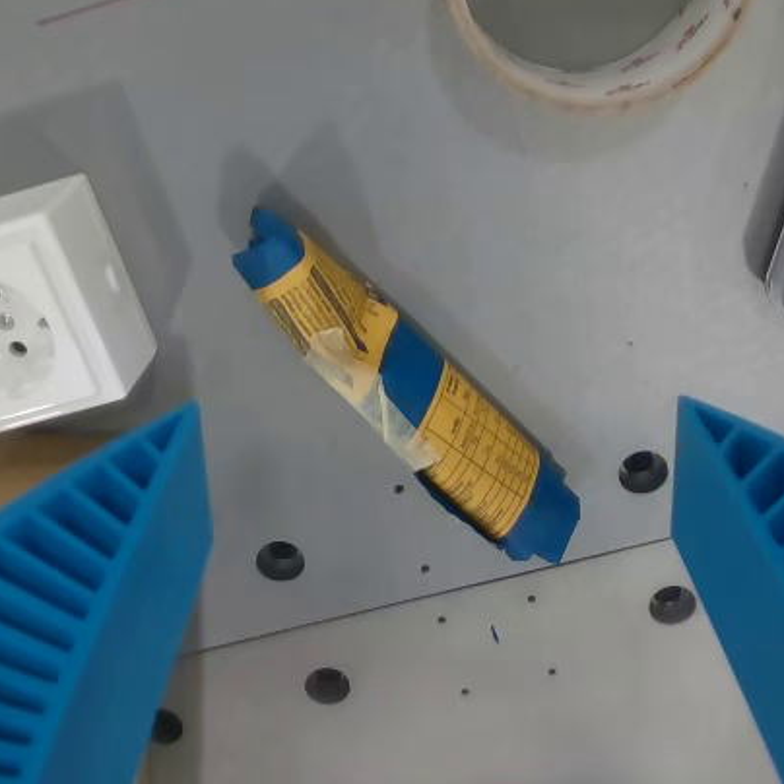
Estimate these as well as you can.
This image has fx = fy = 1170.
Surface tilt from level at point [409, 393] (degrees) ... 48°
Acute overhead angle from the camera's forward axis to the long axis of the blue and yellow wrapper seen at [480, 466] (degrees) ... 45°
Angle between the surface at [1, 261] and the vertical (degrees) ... 80°
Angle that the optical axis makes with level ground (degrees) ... 66°
